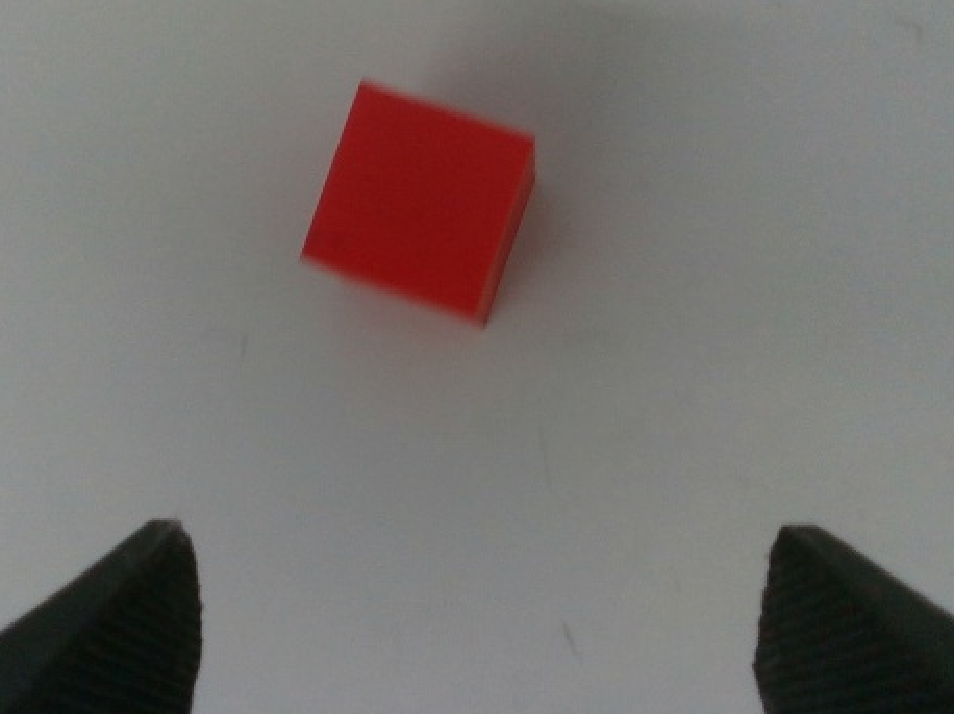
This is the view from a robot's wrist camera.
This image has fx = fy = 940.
<question>What would you say the width of the red cube at (430, 182) is (centimeters)?</question>
<answer>roughly 5.3 cm</answer>
<question>please estimate depth for the red cube at (430, 182)
Give it in centimeters.</question>
<answer>Around 25.4 cm.</answer>
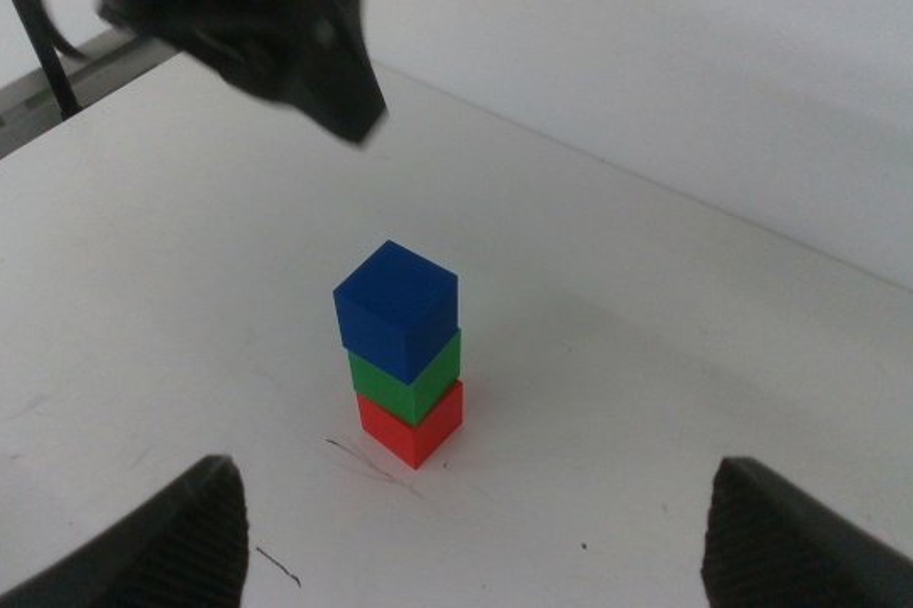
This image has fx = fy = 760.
<question>What would you say the width of the blue cube at (396, 298) is (centimeters)?</question>
<answer>roughly 7.0 cm</answer>
<question>please estimate depth for the blue cube at (396, 298)
Give it in centimeters.</question>
<answer>Around 41.7 cm.</answer>
